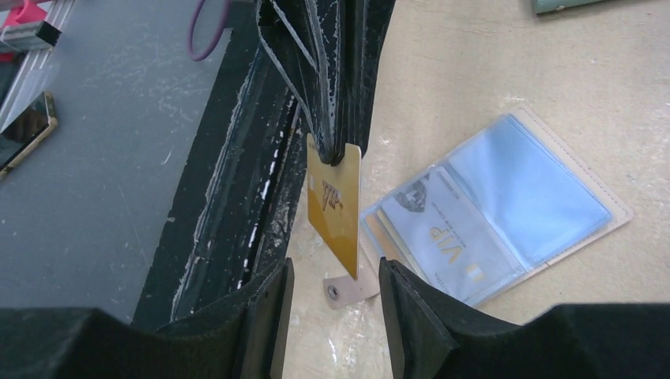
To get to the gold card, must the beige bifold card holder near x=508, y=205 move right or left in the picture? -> Left.
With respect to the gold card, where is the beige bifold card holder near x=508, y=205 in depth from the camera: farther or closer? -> Farther.
